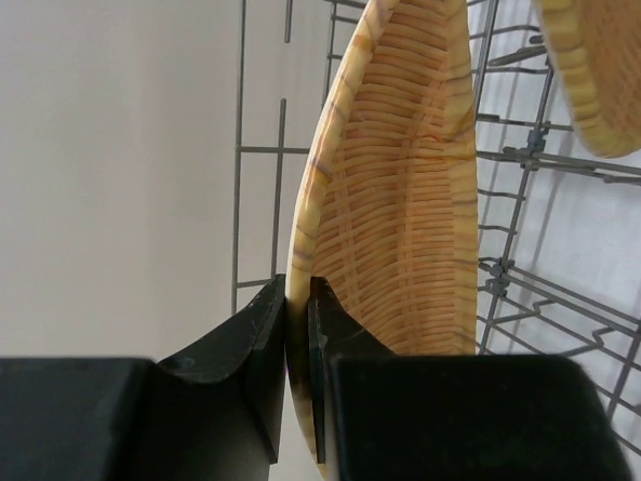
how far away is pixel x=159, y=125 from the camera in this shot Depth: 40.5 centimetres.
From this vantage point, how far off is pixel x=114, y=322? Around 45.1 centimetres.
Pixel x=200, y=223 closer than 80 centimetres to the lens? Yep.
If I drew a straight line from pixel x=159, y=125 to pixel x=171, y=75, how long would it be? Around 4.9 centimetres.
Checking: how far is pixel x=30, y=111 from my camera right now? About 35.8 centimetres.
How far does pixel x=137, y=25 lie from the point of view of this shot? Approximately 37.0 centimetres.
